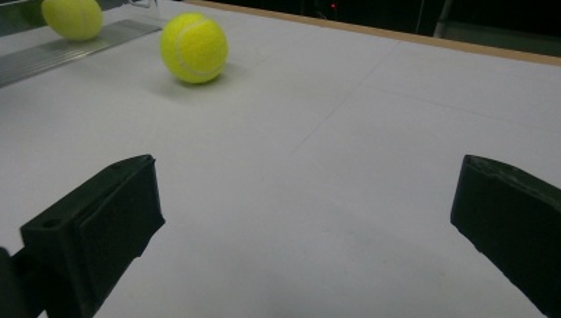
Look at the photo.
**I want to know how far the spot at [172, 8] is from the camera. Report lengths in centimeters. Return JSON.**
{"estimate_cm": 53.6}

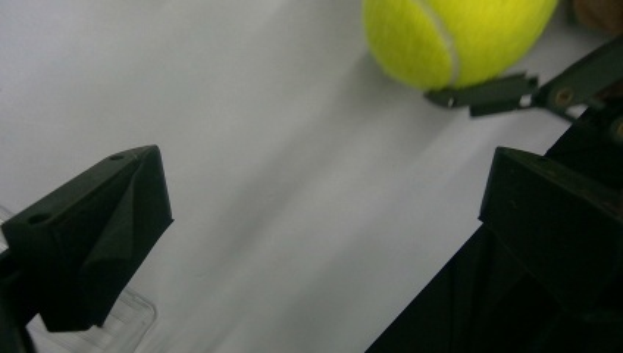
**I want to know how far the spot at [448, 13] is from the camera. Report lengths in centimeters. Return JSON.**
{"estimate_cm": 10.4}

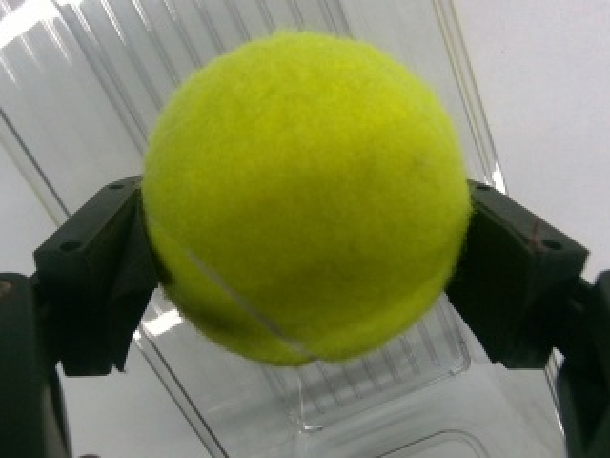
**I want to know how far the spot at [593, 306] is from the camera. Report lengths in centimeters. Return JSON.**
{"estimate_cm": 7.5}

